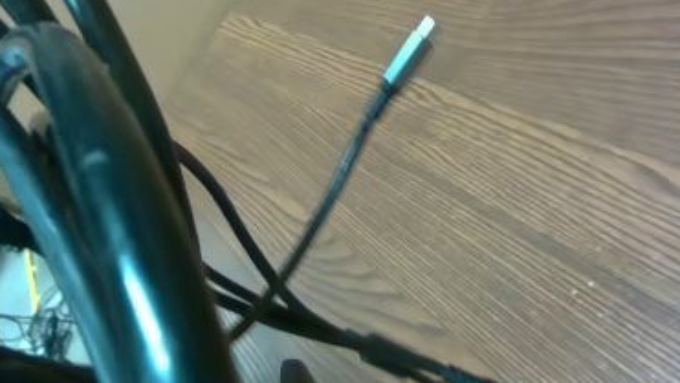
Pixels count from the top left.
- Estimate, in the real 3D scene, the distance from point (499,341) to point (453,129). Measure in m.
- 0.180 metres
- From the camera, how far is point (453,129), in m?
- It's about 0.504 metres away.
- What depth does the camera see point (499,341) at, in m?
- Somewhere near 0.399 metres.
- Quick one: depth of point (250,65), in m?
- That's 0.782 metres.
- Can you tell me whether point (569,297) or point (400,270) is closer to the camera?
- Closer: point (569,297)
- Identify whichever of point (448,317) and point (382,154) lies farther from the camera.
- The farther one is point (382,154).
